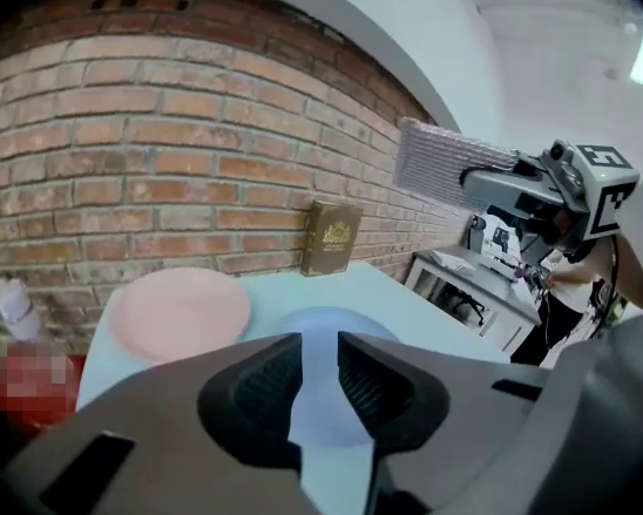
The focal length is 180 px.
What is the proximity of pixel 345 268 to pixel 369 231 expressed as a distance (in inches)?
7.99

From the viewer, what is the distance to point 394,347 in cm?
7.6

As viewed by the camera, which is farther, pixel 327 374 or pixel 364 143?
pixel 364 143

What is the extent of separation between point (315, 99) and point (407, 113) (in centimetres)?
44.7

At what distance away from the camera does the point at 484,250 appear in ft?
7.410

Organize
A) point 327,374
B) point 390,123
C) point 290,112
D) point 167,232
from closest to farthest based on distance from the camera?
point 327,374 < point 167,232 < point 290,112 < point 390,123

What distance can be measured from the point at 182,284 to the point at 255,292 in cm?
16.6

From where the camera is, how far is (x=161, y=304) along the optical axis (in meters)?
0.275

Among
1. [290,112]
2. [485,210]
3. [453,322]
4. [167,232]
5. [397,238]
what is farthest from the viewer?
[397,238]

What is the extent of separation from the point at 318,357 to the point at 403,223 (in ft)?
2.575

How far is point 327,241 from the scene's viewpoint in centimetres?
50.2

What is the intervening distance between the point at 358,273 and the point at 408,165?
0.490m

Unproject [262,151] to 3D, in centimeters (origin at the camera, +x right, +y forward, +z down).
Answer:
(-13.2, 34.5, -23.4)

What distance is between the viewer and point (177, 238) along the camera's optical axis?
0.319 meters

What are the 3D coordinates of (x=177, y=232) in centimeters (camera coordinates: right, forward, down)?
(-30.5, 31.4, -4.9)

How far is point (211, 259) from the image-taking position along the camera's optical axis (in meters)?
0.385

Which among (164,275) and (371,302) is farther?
(371,302)

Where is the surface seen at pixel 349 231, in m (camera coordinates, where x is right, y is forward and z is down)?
(0.084, 0.533, -0.079)

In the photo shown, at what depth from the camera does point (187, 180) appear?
11.15 inches

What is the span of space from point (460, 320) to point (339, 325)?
8.111 feet

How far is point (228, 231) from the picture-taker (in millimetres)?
381

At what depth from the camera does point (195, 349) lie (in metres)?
0.237

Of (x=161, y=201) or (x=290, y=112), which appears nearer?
(x=161, y=201)
